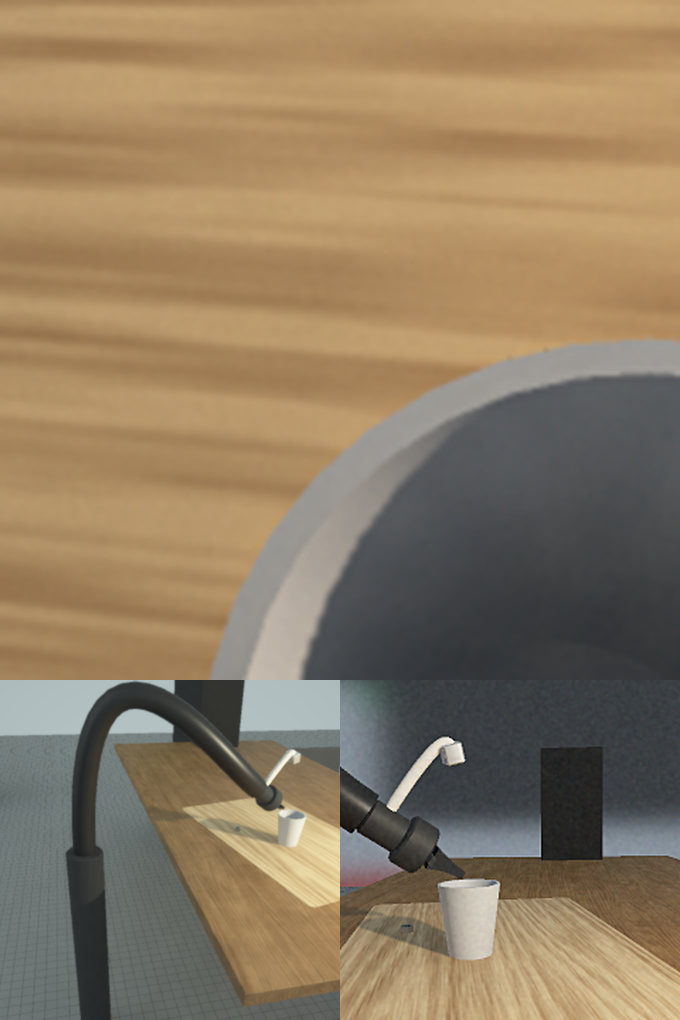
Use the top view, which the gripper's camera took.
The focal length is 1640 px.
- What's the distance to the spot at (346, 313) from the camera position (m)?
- ~0.233 metres
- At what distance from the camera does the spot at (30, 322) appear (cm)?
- ~23.5 centimetres
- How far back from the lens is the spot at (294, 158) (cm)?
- ~24.1 centimetres
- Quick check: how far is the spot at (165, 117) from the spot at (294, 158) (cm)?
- ~2.0 centimetres
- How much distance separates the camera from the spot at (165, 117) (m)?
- ~0.244 metres
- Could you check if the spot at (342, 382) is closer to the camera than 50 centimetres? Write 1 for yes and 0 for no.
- 1
